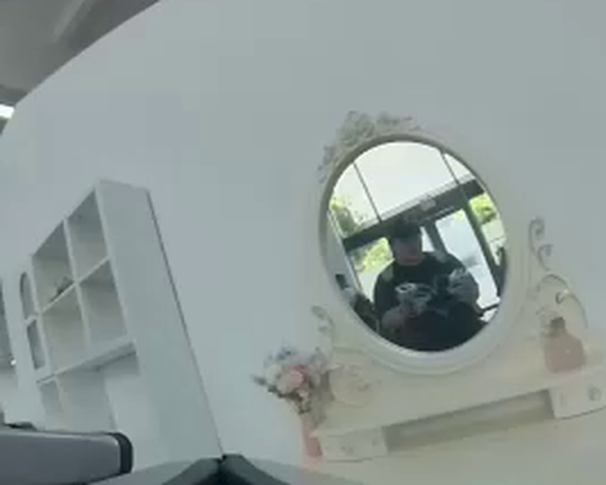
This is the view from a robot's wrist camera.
What's the depth of point <325, 243> in this frame?
95.9 cm
Which of point <153, 94> or point <191, 359> is the shorter distance from the camera?
point <191, 359>
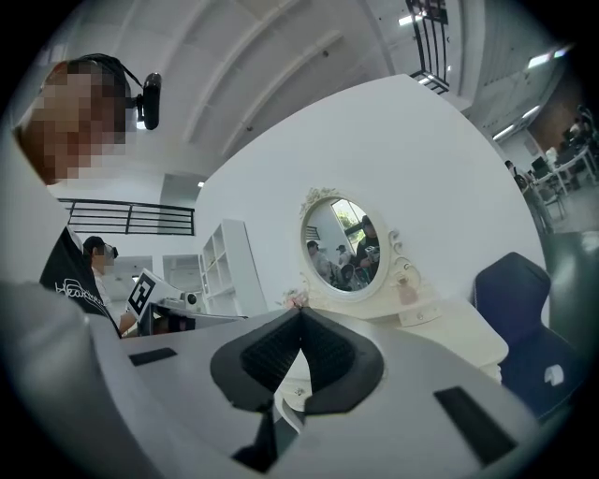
What's the depth of the container seen at <405, 290> in this frame?
49.1 cm
Which of point <215, 175> or point <282, 238> is the shorter distance from the camera?
point <282, 238>
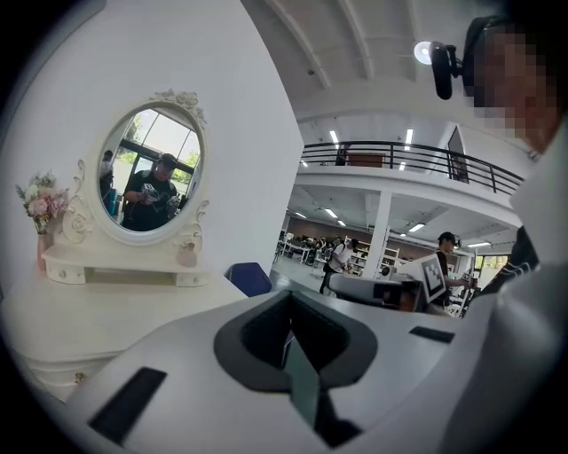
What's the depth of the container seen at <186, 257> in this frame?
47.6 cm
Which of point <280, 105> or point <348, 136> is the shorter distance from the camera?
point <280, 105>
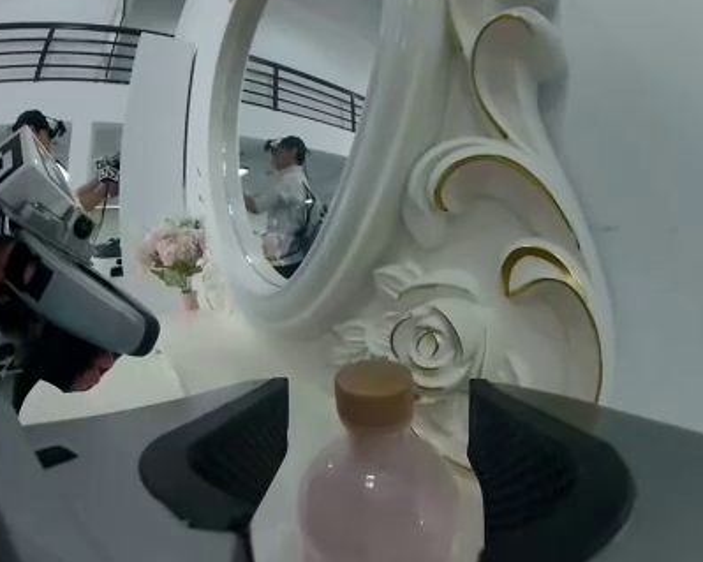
What's the depth of point <427, 358> in this frame?
13.1 cm
Which of point <594, 376> or point <372, 140> is the shorter distance from the camera?
point <594, 376>
